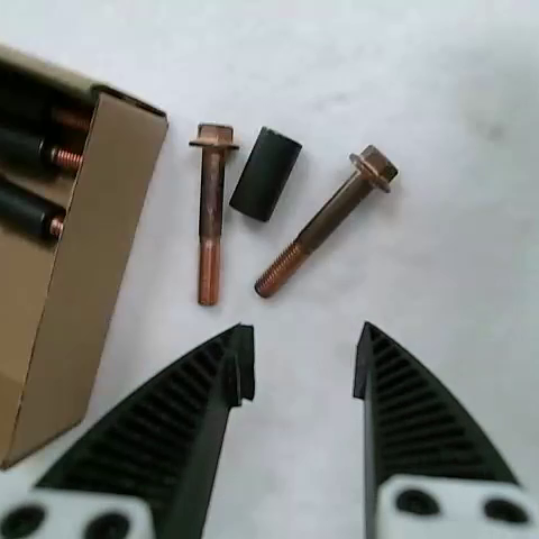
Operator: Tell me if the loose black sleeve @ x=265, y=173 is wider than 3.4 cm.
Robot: No.
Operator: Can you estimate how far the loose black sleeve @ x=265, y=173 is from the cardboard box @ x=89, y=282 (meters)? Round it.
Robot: 0.09 m.
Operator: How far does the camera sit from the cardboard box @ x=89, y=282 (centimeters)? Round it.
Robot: 22 cm.
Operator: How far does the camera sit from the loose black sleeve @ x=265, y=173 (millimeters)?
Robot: 209 mm.
